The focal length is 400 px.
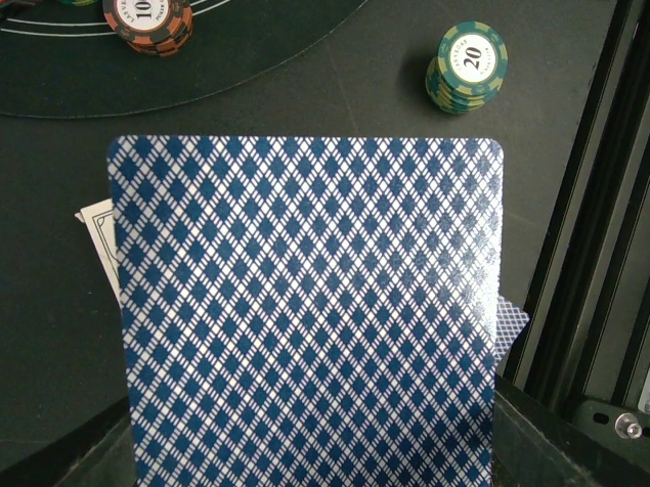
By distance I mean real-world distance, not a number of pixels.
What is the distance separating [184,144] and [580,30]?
28.6 cm

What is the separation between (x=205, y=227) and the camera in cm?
6.9

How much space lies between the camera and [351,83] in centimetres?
23.7

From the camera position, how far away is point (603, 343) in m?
0.256

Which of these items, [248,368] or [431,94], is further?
[431,94]

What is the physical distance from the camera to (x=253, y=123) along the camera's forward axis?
0.761ft

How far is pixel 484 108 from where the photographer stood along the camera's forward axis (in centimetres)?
24.6

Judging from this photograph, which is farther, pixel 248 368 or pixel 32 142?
pixel 32 142

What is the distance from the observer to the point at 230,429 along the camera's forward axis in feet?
0.239

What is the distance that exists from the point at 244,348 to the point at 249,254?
17mm

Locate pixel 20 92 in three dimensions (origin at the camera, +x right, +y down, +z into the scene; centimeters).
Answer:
(-16.6, -8.3, 21.9)

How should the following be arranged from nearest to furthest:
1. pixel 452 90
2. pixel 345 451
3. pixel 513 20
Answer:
pixel 345 451 → pixel 452 90 → pixel 513 20

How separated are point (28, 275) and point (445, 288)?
0.239 metres

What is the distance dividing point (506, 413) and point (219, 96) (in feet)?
0.707

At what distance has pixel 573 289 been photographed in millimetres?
258

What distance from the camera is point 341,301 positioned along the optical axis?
0.240ft

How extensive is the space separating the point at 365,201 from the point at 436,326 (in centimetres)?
2.7

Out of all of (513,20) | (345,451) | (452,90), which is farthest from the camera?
(513,20)

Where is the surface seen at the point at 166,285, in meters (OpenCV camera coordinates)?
(-0.027, 0.007, 0.069)

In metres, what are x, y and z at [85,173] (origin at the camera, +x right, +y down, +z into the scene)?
(-0.134, -0.039, 0.224)

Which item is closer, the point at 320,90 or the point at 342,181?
the point at 342,181

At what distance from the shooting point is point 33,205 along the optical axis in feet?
0.726

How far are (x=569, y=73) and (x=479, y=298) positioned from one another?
0.804ft
